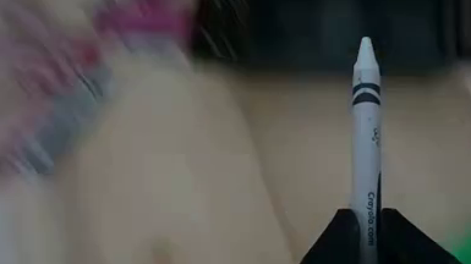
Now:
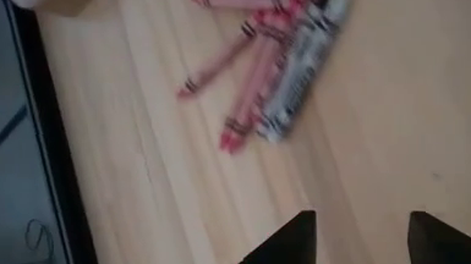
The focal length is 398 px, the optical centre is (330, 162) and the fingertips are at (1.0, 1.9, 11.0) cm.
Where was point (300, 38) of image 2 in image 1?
[69, 95]
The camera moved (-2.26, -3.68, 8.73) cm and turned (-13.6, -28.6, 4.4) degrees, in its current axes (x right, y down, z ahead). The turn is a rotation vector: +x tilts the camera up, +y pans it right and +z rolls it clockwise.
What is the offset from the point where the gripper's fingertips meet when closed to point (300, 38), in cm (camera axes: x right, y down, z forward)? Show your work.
Same point in image 1: (69, 95)
Lens distortion: small, but the shift is too small to rely on once the turn is undone
Estimated depth: about 21.5 cm
Right of the camera = (x - centre x) * depth / focal length = (300 - 330) * 21.5 / 398 = -1.6 cm
Down from the camera = (y - centre y) * depth / focal length = (38 - 162) * 21.5 / 398 = -6.7 cm
From the fingertips = (right, down, depth) - fingertips = (-1.6, -6.7, 21.5) - (1.0, 1.9, 11.0) = (-2.6, -8.6, 10.5) cm
Between the fingers? no
